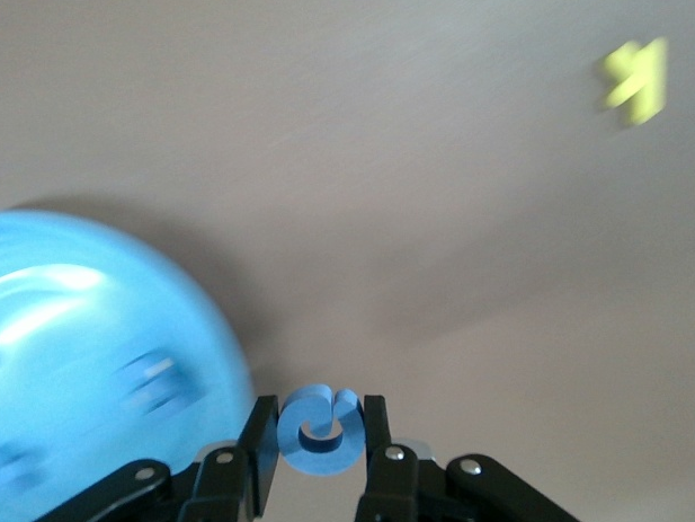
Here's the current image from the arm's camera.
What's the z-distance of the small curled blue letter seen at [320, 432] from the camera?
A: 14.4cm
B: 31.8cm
A
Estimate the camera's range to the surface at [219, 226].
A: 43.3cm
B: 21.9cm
B
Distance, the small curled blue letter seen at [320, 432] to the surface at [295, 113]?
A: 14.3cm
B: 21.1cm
A
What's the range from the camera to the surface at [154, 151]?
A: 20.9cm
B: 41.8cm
A
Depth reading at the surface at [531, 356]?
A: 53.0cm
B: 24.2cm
B
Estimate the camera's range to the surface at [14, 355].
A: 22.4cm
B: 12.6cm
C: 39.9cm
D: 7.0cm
A
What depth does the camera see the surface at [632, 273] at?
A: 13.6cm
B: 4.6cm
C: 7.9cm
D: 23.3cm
D
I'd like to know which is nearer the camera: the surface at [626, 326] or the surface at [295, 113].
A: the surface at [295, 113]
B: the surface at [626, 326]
A
